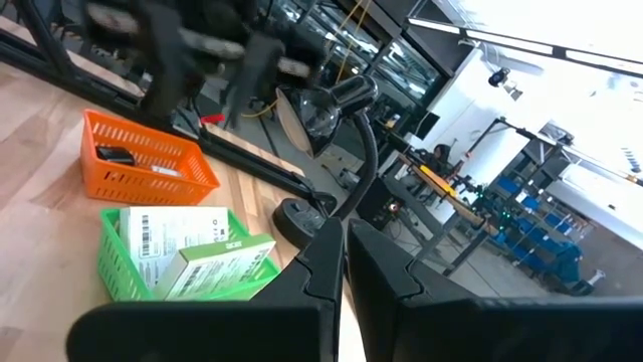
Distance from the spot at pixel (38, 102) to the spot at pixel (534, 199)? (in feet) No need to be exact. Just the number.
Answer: 16
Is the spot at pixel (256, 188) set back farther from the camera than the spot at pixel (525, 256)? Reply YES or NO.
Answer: NO
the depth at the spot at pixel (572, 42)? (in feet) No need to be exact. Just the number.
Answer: 8
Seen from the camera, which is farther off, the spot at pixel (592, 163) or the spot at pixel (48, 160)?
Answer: spot at pixel (592, 163)
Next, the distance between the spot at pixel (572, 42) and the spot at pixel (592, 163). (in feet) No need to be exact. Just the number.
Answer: 7
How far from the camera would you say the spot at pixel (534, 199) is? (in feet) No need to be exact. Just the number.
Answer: 14
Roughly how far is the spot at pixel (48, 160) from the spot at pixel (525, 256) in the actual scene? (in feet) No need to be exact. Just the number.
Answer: 16
